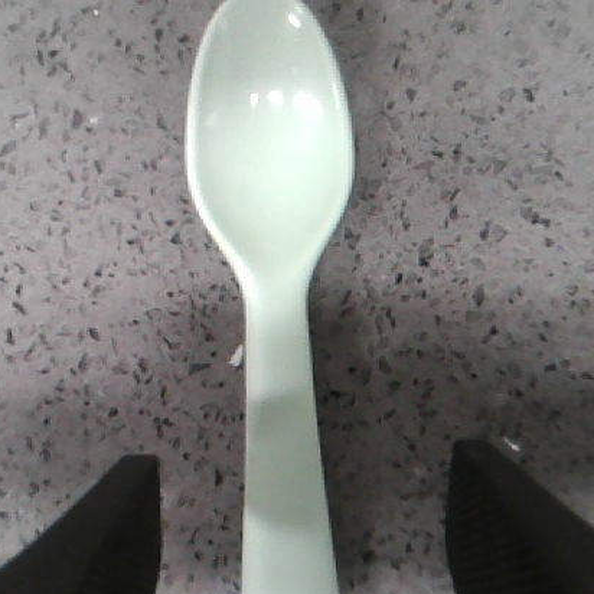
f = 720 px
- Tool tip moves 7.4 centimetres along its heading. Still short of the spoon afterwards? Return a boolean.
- False
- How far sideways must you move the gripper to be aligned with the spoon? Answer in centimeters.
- I'd say 0.6 centimetres to the left.
